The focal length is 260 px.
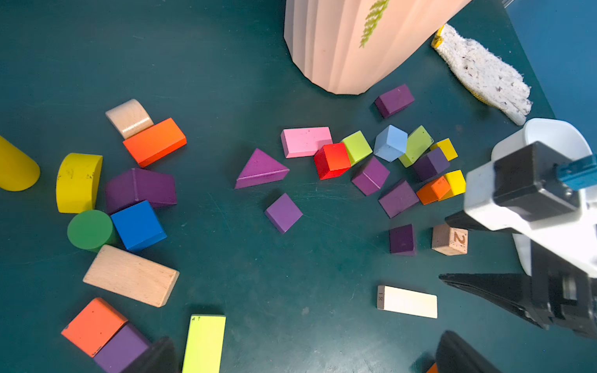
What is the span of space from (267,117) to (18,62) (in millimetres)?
234

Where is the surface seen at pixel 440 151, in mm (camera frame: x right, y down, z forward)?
(194, -44, 354)

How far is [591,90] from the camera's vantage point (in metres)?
0.506

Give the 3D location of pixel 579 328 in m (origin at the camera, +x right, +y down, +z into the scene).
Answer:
(0.188, 0.088, 0.169)

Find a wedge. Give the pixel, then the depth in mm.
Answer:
(262, 170), 269 mm

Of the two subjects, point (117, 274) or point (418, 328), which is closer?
point (117, 274)

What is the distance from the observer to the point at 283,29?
363 mm

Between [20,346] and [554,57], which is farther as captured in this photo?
[554,57]

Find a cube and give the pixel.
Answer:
(283,212)

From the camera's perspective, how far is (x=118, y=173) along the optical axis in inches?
9.97

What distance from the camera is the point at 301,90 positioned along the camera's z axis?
34.6 centimetres

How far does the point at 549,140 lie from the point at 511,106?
83 millimetres

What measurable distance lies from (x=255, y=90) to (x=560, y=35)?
65.4 cm

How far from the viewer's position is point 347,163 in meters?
0.301

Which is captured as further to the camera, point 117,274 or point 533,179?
point 117,274

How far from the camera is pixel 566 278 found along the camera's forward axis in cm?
17.0

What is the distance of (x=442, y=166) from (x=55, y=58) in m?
0.447

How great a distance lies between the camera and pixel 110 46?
0.283m

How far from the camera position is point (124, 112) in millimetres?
253
